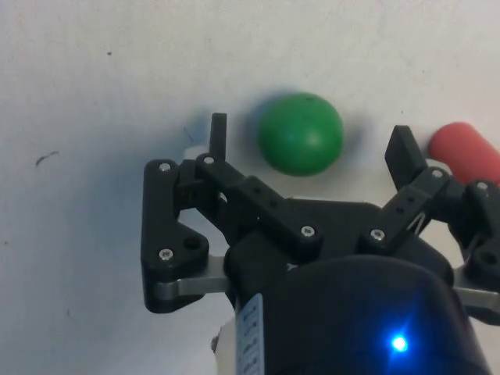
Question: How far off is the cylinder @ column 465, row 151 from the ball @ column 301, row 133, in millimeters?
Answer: 97 mm

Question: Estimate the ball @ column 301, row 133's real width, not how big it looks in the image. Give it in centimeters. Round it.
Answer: 4 cm

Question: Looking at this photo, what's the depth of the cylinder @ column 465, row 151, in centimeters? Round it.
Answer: 26 cm

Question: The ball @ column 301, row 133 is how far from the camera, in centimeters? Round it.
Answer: 23 cm

